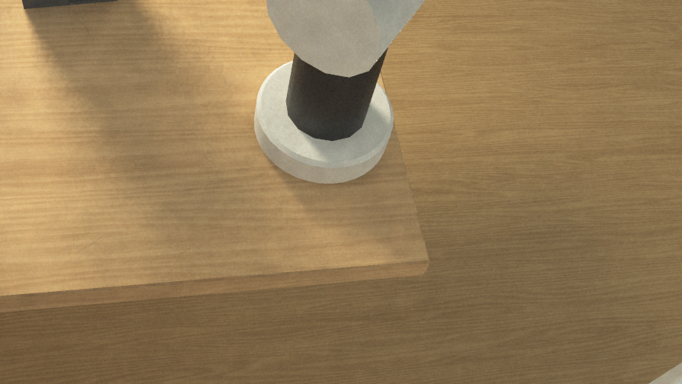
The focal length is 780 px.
Question: Estimate depth: the point at (407, 262). I need it in cm. A rough figure will do. Just the number.
Answer: 72

Question: Compared with the point at (393, 88), is the point at (11, 302) closer to the camera? Yes or no?
Answer: yes

Question: The point at (258, 116) vs the point at (570, 266), which is nearer the lens?
Answer: point at (258, 116)

Question: Find the distance between the point at (393, 88) and the point at (407, 262). I need it in cm. A rough figure will do. Just the number.
Answer: 101

Question: Estimate the camera's range to the point at (272, 152). I need it in cm. A rough figure will do. Just the number.
Answer: 73

Question: Could you estimate how far the point at (277, 159) is from the camera (cm)? A rough figure will do. Just the number.
Answer: 74

